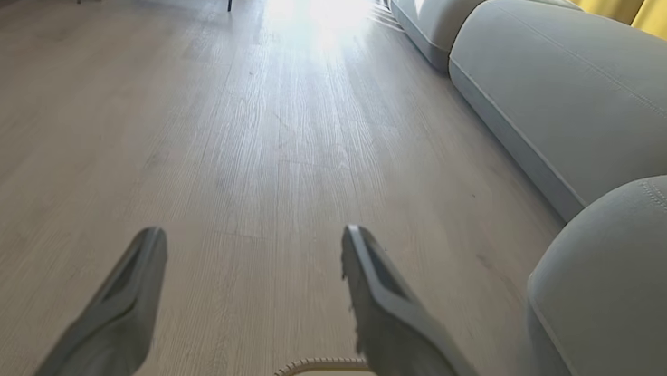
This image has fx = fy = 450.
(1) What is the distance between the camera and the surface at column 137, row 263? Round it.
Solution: 3 inches
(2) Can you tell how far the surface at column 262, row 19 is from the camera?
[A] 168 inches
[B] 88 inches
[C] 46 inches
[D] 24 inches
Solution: B
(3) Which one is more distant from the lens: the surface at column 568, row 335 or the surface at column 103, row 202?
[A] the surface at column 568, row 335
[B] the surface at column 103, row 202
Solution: B
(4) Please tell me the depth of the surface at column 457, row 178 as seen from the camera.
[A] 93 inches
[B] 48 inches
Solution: B
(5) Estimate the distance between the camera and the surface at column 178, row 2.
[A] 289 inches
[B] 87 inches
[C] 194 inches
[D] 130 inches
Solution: B
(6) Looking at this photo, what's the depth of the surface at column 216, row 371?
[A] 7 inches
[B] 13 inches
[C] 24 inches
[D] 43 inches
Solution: C
